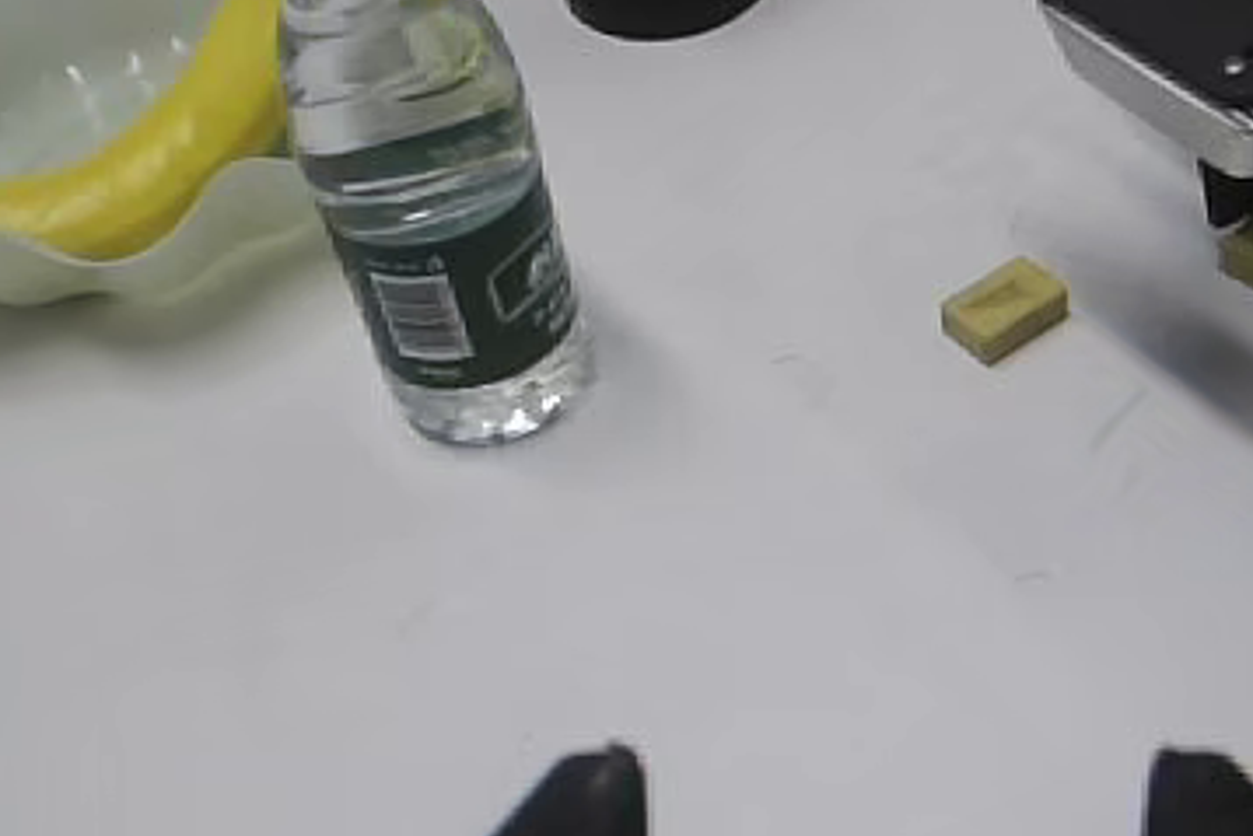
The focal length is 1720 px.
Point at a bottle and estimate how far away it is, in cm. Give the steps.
Pixel: (414, 141)
Edge pixels: (297, 157), (524, 97)
Apparent span = sqrt((524 - 297)**2 + (157 - 97)**2) = 235 px
True span ~ 5.7 cm
Distance from the camera = focal length * true span / apparent span = 1720 * 5.7 / 235 = 41.7 cm
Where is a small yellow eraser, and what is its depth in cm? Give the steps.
Pixel: (1013, 302)
Edge pixels: (957, 338), (1056, 279)
Apparent span = sqrt((1056 - 957)**2 + (338 - 279)**2) = 115 px
True span ~ 3.5 cm
Distance from the camera = focal length * true span / apparent span = 1720 * 3.5 / 115 = 52.3 cm
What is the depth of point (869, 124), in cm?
57.5
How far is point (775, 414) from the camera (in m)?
0.487
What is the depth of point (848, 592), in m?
0.442
